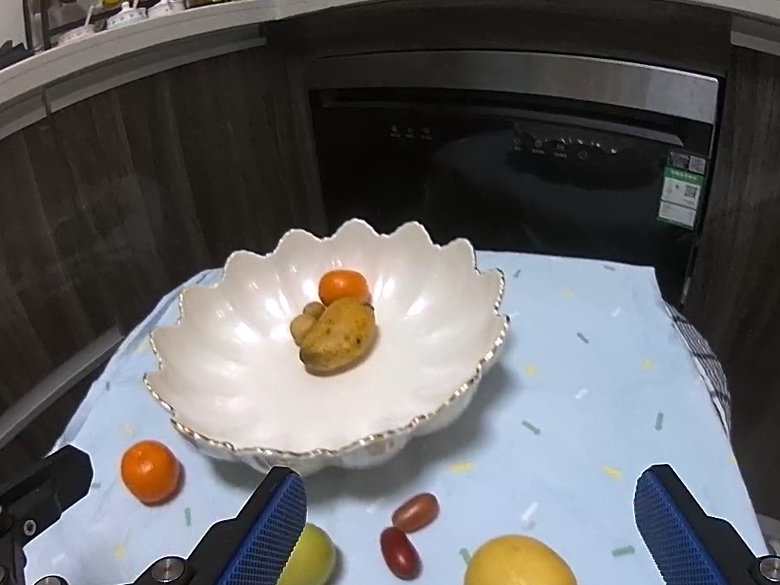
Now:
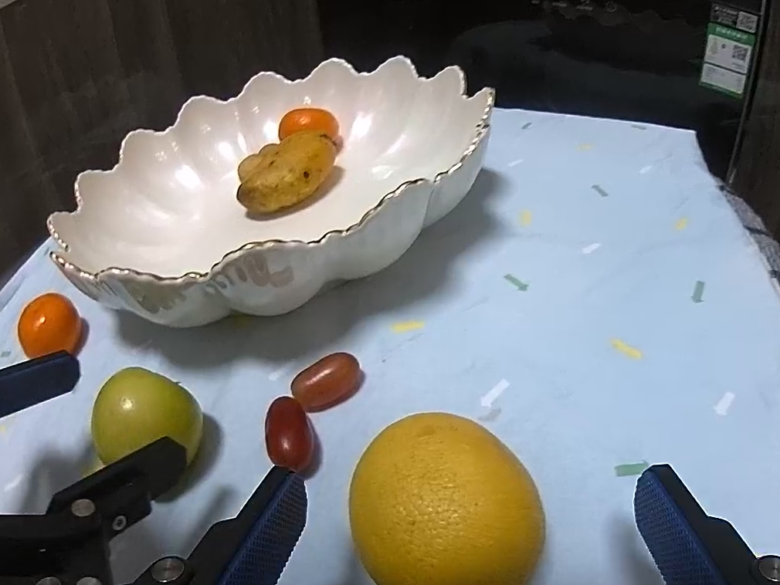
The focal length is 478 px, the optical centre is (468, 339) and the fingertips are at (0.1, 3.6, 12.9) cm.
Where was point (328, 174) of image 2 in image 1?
[372, 337]
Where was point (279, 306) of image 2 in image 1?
[378, 464]
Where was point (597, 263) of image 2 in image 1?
[588, 406]
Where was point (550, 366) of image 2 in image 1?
[564, 490]
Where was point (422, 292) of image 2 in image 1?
[466, 440]
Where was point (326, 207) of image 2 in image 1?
[375, 366]
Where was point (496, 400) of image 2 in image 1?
[531, 516]
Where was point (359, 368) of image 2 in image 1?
[437, 502]
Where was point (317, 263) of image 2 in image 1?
[408, 432]
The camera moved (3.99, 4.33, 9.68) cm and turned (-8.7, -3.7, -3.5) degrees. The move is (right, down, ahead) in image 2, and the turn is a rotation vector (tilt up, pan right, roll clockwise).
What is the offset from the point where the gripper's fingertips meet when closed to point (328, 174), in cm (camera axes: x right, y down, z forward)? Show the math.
In image 1: (372, 337)
Lens distortion: too large to triangulate
Depth by eye ≈ 31.4 cm
Right of the camera ≈ -9.9 cm
Down from the camera ≈ -11.7 cm
From the fingertips = (right, down, depth) - fingertips = (-9.9, -11.7, 31.4) - (0.1, 3.6, 12.9) = (-10.0, -15.3, 18.5) cm
Between the fingers? no
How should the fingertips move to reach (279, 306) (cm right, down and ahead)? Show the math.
In image 1: (378, 464)
Lens distortion: small
Corrected for the turn = (378, 464) rotated by (8.7, 3.7, 3.5) degrees = (407, 383)
Parallax in x = 407 - 279 = 128 px
Pixels from centre = 407 - 468 = -61 px
Depth = (focal length · move right - pixels from centre · move ahead) / parallax = (478 · 3.99 - (-61) · 9.68) / 128 = (1907.22 - (-590.48)) / 128 = 2497.7 / 128 = 19.5 cm
Right of the camera ≈ -8.2 cm
Down from the camera ≈ -1.4 cm
From the fingertips = (right, down, depth) - fingertips = (-8.2, -1.4, 19.5) - (0.1, 3.6, 12.9) = (-8.3, -5.0, 6.6) cm
Between the fingers? no
